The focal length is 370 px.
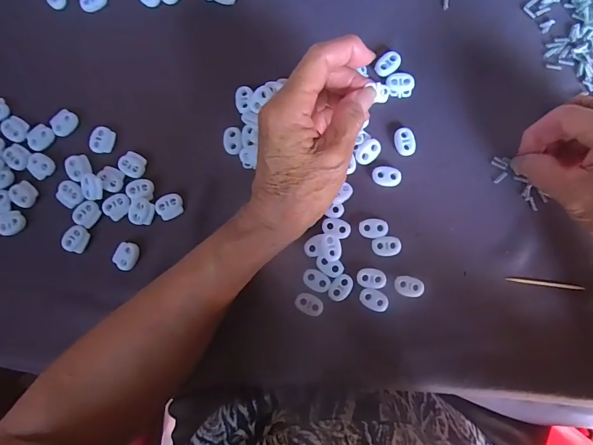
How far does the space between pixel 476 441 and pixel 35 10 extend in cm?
54.5

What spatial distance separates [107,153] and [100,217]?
55mm

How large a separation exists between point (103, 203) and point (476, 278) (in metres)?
0.307

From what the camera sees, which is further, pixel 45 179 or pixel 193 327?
pixel 45 179

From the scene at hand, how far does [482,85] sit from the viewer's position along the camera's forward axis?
0.309m

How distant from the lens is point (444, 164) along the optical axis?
0.302 metres

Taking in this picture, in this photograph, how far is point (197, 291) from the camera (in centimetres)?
24.5

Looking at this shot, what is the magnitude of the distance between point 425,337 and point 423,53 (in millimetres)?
232

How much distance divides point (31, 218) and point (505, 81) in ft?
1.367

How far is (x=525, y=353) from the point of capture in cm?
28.6

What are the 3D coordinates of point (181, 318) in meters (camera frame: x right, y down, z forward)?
(-0.074, 0.062, 0.240)

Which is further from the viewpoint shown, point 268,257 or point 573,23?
point 573,23

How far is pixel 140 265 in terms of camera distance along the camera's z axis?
30.6 cm

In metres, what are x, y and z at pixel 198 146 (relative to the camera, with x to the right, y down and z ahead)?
(-0.082, -0.063, 0.310)

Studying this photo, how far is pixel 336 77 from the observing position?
0.817 feet

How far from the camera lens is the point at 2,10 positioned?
0.337 m

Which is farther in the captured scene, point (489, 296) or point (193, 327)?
point (489, 296)

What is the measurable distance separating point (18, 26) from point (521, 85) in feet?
1.448

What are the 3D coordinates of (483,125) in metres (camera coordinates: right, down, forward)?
(0.153, -0.080, 0.305)

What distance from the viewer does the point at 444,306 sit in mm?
292

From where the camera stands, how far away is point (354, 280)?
0.296 m
